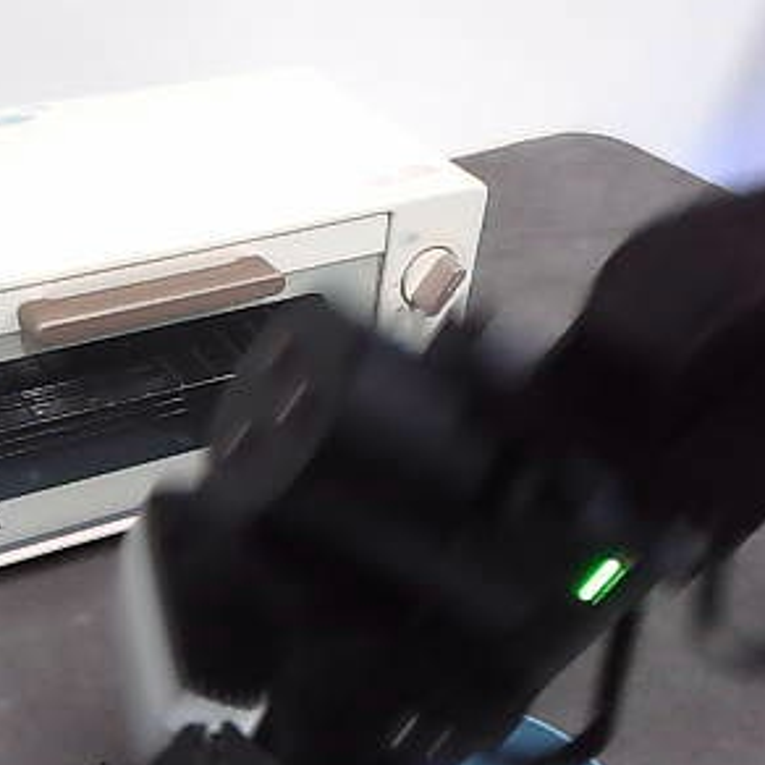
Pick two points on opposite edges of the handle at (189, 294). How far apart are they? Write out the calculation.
Physical size ≈ 13.4 cm
Edge pixels: (23, 327), (282, 276)
Size in pixels = √((282 - 23)² + (327 - 276)²) = 264 px
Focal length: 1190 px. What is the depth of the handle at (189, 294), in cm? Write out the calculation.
Depth = focal length · physical size / size in pixels = 1190 · 13.4 / 264 = 60.4 cm
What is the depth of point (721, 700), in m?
0.644
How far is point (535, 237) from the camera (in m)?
1.062
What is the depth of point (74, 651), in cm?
65.6
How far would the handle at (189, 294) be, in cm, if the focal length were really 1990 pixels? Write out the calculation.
Depth = focal length · physical size / size in pixels = 1990 · 13.4 / 264 = 101.0 cm
